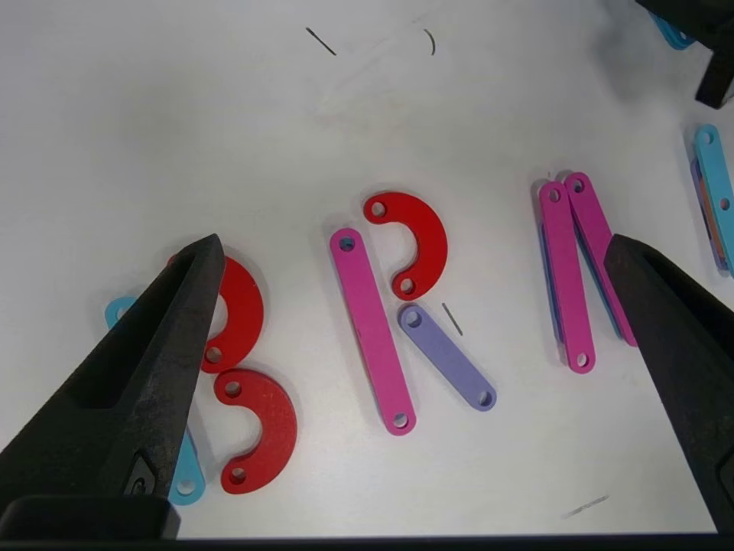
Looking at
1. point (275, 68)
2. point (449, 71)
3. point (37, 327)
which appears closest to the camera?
point (37, 327)

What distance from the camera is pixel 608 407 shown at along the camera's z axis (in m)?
0.345

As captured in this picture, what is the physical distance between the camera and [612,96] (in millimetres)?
345

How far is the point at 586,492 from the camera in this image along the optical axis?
341mm

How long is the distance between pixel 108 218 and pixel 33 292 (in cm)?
5.5

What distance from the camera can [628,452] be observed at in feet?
1.145

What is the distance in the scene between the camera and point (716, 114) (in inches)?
14.38

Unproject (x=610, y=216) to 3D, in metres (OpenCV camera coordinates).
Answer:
(0.174, -0.042, 0.345)

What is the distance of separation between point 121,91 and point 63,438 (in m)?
0.261

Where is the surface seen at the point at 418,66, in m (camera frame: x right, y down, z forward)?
(0.033, -0.134, 0.314)

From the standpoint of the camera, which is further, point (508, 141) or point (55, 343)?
point (508, 141)

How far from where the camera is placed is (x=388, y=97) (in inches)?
12.22

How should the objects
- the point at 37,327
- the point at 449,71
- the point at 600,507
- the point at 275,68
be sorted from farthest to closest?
the point at 600,507 > the point at 449,71 > the point at 275,68 > the point at 37,327

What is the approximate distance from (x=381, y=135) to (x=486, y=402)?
0.186 metres

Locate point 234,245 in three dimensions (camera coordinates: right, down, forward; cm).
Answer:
(-7.7, -1.8, 29.1)

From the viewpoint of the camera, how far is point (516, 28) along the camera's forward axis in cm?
32.9

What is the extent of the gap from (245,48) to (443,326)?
0.209 metres

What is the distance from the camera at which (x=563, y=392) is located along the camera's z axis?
33.8cm

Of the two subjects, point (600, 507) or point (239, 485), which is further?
point (600, 507)

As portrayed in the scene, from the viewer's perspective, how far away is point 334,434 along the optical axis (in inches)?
11.97

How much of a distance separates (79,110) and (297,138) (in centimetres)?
12.0

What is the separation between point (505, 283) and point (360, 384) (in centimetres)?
11.7
